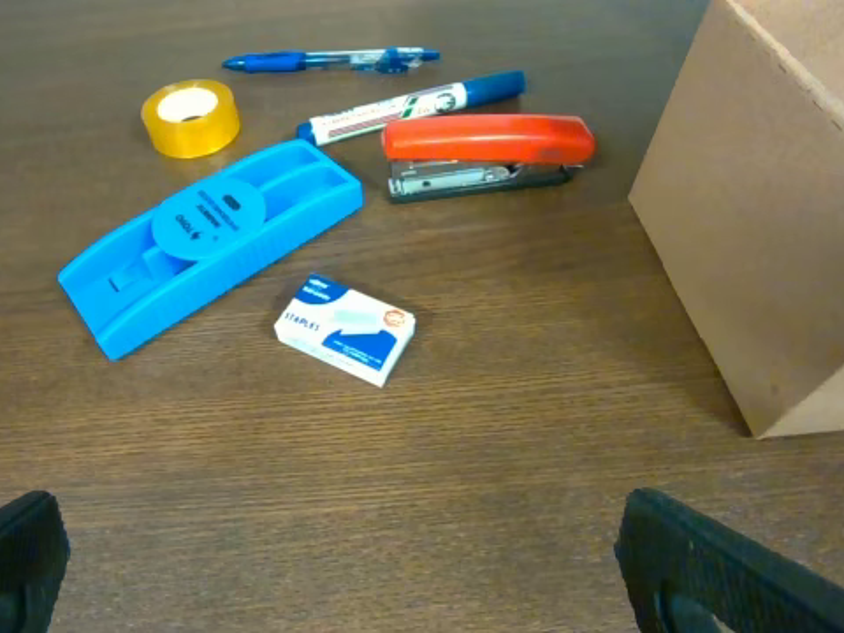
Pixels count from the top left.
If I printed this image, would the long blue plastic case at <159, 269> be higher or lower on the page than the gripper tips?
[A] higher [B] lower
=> [A]
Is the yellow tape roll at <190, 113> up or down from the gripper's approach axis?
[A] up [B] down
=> [A]
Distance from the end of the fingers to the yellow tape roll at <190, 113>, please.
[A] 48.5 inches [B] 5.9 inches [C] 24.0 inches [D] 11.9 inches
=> [D]
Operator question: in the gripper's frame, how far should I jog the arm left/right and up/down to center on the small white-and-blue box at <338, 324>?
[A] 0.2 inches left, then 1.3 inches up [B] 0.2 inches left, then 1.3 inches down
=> [B]
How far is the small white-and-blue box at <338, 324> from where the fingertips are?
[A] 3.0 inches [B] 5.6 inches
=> [B]
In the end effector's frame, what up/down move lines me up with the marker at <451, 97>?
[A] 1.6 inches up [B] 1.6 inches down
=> [A]
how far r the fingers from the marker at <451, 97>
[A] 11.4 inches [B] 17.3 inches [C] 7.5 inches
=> [A]
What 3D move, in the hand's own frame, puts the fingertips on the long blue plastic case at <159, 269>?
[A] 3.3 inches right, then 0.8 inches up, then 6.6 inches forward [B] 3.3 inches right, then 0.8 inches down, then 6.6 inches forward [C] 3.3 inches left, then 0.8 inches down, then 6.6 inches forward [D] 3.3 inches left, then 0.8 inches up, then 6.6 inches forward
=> [C]
